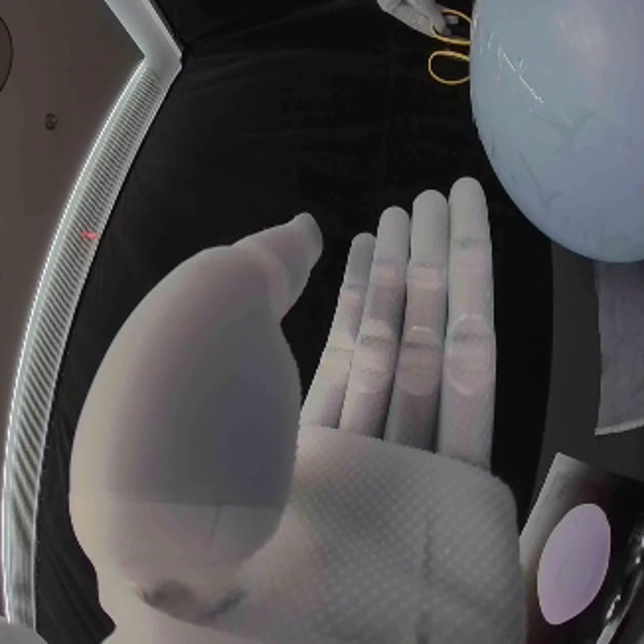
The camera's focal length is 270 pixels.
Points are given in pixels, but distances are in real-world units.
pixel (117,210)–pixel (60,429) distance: 918 millimeters
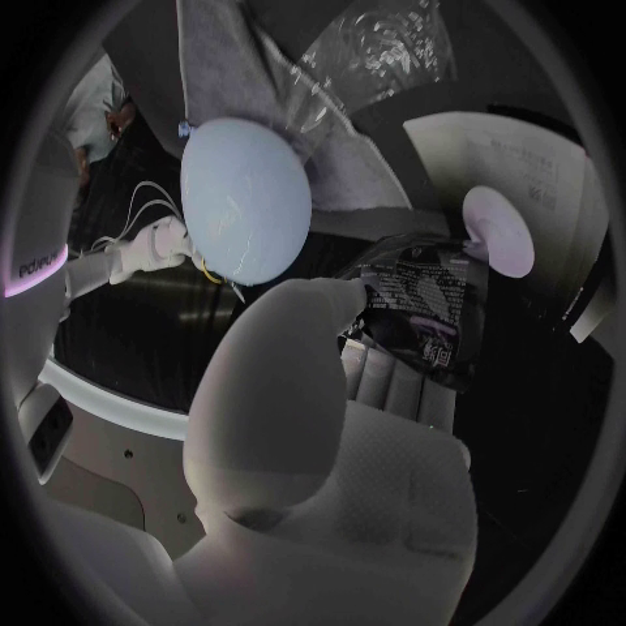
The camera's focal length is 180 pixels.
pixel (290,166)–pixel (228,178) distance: 71 millimeters
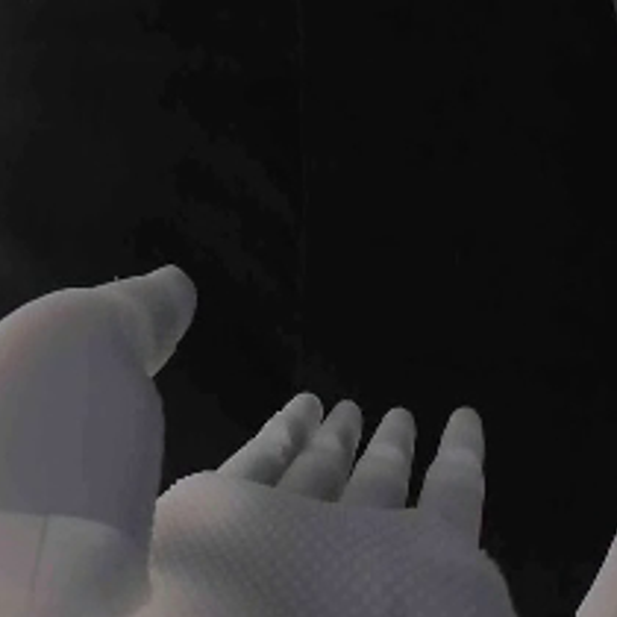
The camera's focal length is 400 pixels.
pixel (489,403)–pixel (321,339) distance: 249 millimeters
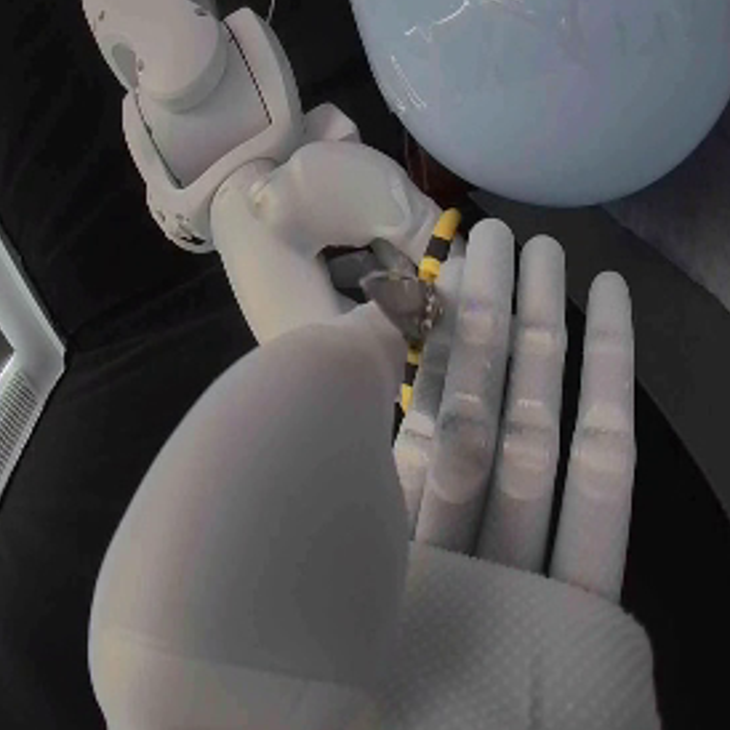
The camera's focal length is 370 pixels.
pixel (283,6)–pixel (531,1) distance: 1085 millimeters
